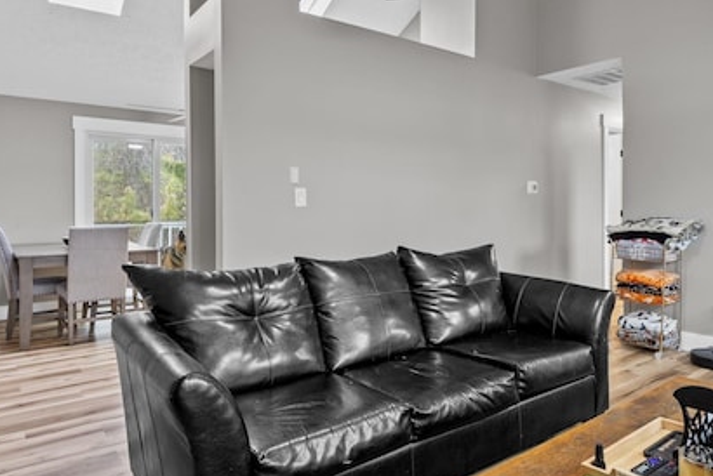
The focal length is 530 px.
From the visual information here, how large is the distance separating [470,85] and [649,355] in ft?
8.42

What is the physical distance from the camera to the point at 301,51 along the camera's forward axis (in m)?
3.47

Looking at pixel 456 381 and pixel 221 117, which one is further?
pixel 221 117

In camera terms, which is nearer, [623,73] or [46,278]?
[623,73]

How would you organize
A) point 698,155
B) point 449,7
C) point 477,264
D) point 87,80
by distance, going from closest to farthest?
point 477,264 → point 698,155 → point 449,7 → point 87,80

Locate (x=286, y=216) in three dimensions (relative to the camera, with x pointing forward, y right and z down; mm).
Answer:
(3440, -442, -145)

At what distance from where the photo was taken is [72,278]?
4.56 metres

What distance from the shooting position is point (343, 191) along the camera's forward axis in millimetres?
3698

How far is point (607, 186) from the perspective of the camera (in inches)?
225

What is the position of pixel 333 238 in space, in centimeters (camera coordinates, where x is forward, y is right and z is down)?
(366, -15, 0)

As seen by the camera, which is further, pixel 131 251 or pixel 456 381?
pixel 131 251

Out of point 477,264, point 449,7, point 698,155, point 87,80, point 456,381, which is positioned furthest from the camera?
point 87,80

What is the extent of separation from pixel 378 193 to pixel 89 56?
3.37 meters

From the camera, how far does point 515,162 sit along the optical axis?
474 centimetres

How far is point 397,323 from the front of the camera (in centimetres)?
251

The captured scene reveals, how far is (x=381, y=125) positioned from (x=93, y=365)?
108 inches

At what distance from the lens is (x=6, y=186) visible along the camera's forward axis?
5.65m

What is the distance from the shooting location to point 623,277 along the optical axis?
13.2 feet

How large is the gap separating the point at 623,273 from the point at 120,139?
5552 mm

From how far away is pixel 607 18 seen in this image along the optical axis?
4297 millimetres

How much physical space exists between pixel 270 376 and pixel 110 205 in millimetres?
5012

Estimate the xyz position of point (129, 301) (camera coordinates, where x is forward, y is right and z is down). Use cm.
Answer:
(611, -250, 69)

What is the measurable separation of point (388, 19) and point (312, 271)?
4.47 metres
